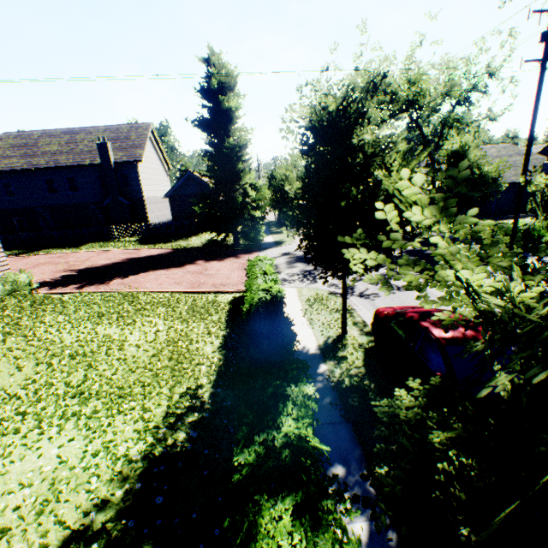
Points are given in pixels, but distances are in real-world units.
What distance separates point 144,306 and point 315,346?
23.7 ft

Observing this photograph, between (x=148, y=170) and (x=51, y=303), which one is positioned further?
(x=148, y=170)

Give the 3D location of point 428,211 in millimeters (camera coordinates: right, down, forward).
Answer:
(792, -322, 1403)

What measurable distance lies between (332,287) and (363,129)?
26.0ft

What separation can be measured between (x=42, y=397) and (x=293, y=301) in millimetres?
8427

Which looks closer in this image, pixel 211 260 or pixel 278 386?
pixel 278 386

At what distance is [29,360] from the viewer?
7.48m

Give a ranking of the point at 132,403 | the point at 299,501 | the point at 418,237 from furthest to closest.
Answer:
1. the point at 418,237
2. the point at 132,403
3. the point at 299,501

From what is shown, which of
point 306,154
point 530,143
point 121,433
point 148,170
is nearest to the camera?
point 121,433

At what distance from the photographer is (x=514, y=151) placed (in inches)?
1258

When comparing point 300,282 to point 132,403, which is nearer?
point 132,403

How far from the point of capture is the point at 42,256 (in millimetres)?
20703

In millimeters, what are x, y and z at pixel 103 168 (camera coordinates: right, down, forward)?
(-16307, -10095, 26156)

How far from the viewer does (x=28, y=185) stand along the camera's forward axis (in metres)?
26.6

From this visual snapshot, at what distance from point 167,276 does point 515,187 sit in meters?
36.0

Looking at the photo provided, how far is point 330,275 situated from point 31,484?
766 cm

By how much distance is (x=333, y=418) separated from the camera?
5785 mm

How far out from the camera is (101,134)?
95.7ft

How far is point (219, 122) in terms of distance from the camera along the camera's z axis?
20.0 meters

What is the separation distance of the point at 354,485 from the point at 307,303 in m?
7.38

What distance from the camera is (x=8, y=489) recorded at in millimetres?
4348

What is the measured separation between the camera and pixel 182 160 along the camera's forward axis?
50875mm

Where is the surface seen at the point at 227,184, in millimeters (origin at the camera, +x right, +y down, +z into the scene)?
(-3869, -7419, 22719)
